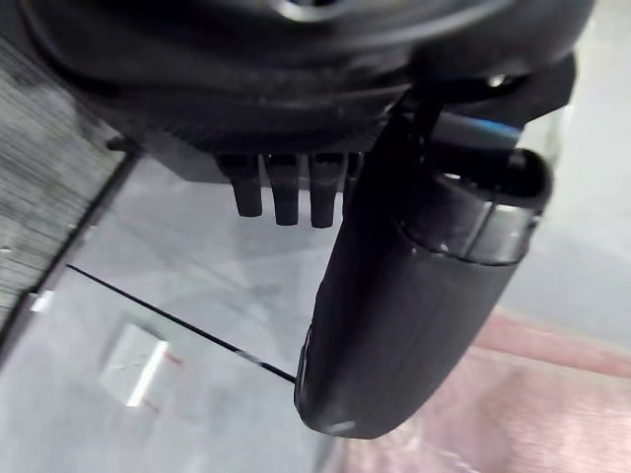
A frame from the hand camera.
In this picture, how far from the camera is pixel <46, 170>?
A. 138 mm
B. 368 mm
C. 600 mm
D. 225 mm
C. 600 mm
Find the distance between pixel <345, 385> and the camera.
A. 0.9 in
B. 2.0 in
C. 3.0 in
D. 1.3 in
C. 3.0 in
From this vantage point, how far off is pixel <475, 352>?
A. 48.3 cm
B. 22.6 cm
B. 22.6 cm
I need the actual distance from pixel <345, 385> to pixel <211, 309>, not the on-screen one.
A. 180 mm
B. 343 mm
B. 343 mm
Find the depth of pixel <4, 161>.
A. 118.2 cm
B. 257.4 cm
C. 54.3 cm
C. 54.3 cm
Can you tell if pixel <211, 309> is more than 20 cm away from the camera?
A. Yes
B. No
A. Yes
